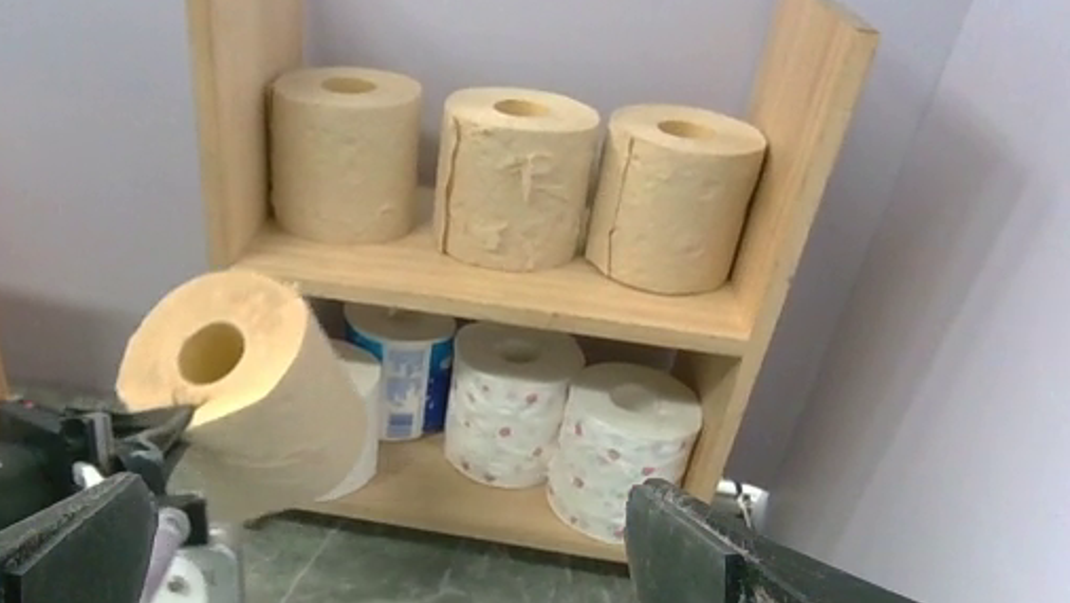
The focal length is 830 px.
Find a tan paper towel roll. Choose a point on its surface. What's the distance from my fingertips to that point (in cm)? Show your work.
Where the fingertips would meet: at (402, 488), depth ~ 14.9 cm
Tan paper towel roll: at (519, 147), depth ~ 57.4 cm
Forward = object depth - fingertip depth = 57.4 - 14.9 = 42.5 cm
Right of the fingertips ~ 7.2 cm
Down from the fingertips ~ -18.7 cm
Total distance = sqrt(forward**2 + right**2 + down**2) = sqrt(42.5**2 + 7.2**2 + (-18.7)**2) = 47.0 cm
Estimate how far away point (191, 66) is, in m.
0.53
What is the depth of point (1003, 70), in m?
0.55
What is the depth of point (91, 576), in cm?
11.9
